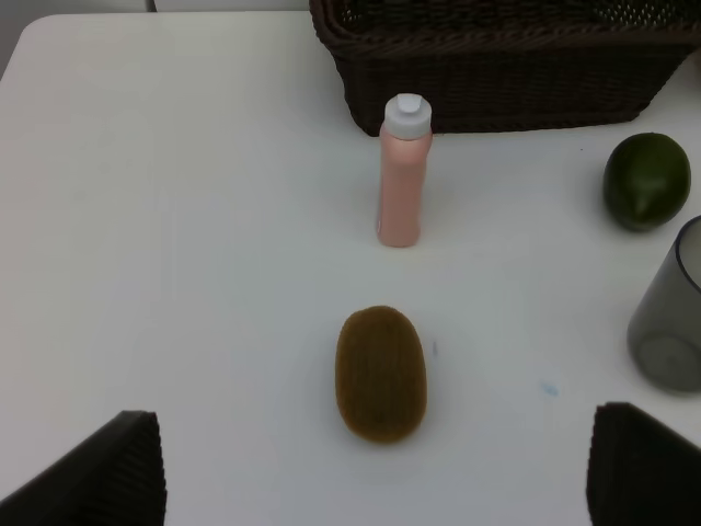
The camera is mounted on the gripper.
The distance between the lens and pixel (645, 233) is 0.472 m.
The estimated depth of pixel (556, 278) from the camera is 0.449 m.
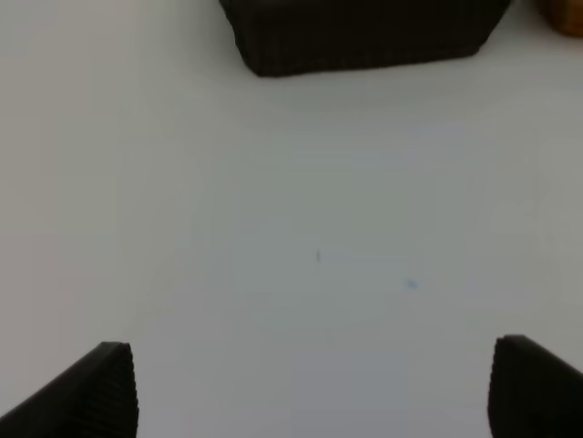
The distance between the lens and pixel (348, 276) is 0.414 m.
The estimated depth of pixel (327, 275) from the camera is 0.414 m.
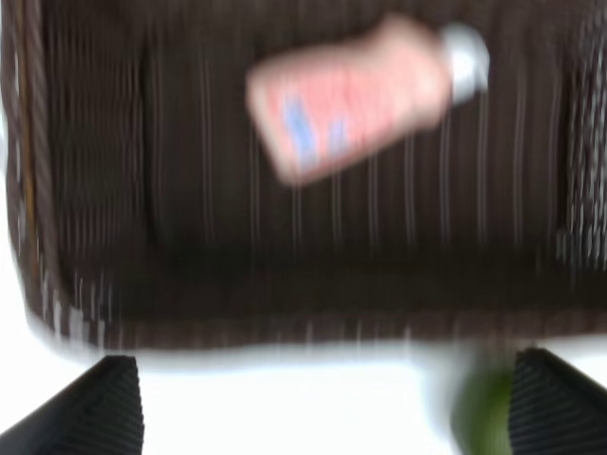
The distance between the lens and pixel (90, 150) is 0.267 m.
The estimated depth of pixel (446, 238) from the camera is 0.348 m.
